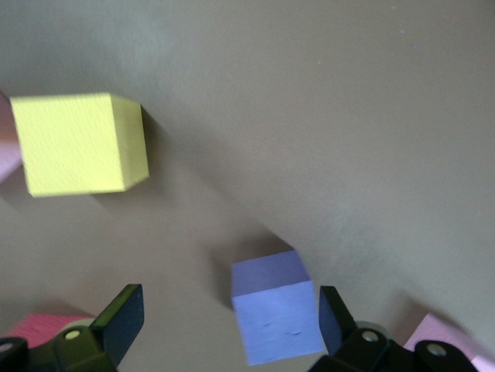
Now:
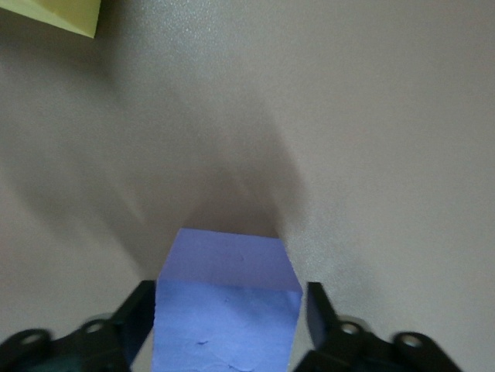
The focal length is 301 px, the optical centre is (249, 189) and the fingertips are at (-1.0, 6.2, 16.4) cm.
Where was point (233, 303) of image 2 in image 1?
[276, 297]
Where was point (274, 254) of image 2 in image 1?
[292, 262]
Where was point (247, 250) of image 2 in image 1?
[276, 264]
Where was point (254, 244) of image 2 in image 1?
[280, 259]
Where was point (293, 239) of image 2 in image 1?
[304, 247]
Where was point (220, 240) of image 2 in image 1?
[258, 263]
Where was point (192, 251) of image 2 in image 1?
[244, 276]
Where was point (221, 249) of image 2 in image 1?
[260, 269]
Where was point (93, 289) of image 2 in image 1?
[195, 319]
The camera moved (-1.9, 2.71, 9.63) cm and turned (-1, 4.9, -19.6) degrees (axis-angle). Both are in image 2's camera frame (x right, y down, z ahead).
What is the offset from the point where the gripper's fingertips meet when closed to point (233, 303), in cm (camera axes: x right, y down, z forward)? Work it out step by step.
In image 1: (276, 297)
Lens distortion: small
With the camera's turn undone = (276, 297) rotated by (1, -4.9, 19.6) degrees = (214, 290)
Disparity in x = 214 - 233 = -19 px
Pixels from centre = 214 - 249 = -35 px
Depth = (focal length * move right - pixels from centre * move ahead) / disparity = (301 * (-1.9) - (-35) * 9.63) / (-19) = (-571.9 - (-337.05)) / (-19) = -234.85 / (-19) = 12.4 cm
Right of the camera = (x - centre x) * depth / focal length = (233 - 249) * 12.4 / 301 = -0.7 cm
Down from the camera = (y - centre y) * depth / focal length = (303 - 189) * 12.4 / 301 = 4.7 cm
From the fingertips = (right, down, depth) - fingertips = (-0.7, 4.7, 12.4) - (-1.0, 6.2, 16.4) = (0.3, -1.5, -4.0) cm
Would closing now pinch that exact spot? no
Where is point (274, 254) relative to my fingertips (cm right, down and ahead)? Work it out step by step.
In image 1: (292, 262)
Lens distortion: small
With the camera's turn undone = (292, 262) rotated by (1, -4.9, 19.6) degrees = (241, 262)
Disparity in x = 241 - 274 = -33 px
Pixels from centre = 241 - 249 = -8 px
Depth = (focal length * move right - pixels from centre * move ahead) / disparity = (301 * (-1.9) - (-8) * 9.63) / (-33) = (-571.9 - (-77.04)) / (-33) = -494.86 / (-33) = 15.0 cm
Right of the camera = (x - centre x) * depth / focal length = (274 - 249) * 15.0 / 301 = 1.2 cm
Down from the camera = (y - centre y) * depth / focal length = (254 - 189) * 15.0 / 301 = 3.2 cm
From the fingertips = (right, down, depth) - fingertips = (1.2, 3.2, 15.0) - (-1.0, 6.2, 16.4) = (2.2, -3.0, -1.4) cm
Would closing now pinch that exact spot? no
